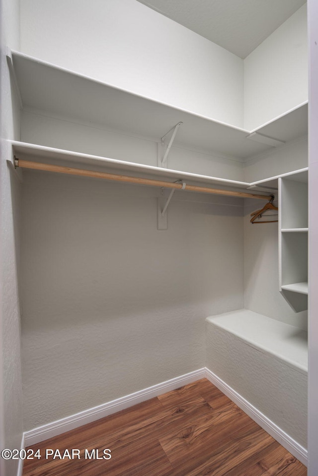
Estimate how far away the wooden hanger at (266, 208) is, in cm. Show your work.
Edge pixels: (270, 195), (270, 223)
True size: about 24.5 cm
Size in pixels = 223 - 195 = 28 px
Focal length: about 210 px
Distance = focal length * true size / size in pixels = 210 * 24.5 / 28 = 183.8 cm
